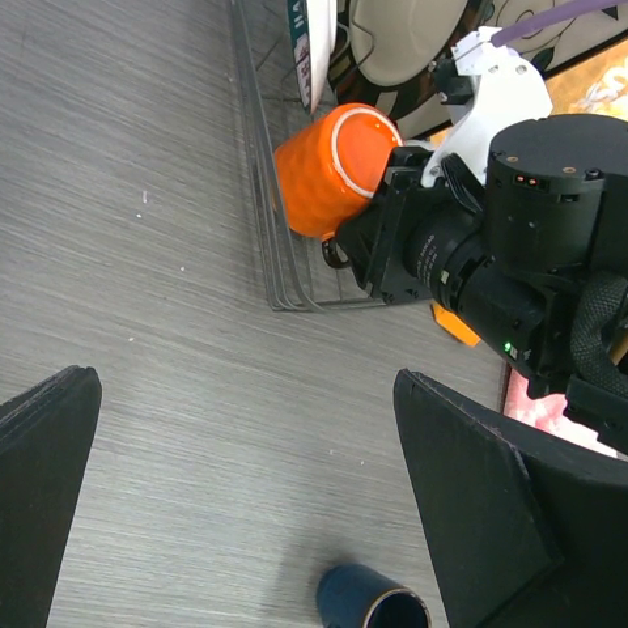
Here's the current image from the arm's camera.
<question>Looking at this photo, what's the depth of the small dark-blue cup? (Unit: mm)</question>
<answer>390 millimeters</answer>
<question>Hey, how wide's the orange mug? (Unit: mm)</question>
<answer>105 millimeters</answer>
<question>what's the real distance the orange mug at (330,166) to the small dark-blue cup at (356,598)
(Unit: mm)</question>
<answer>326 millimeters</answer>
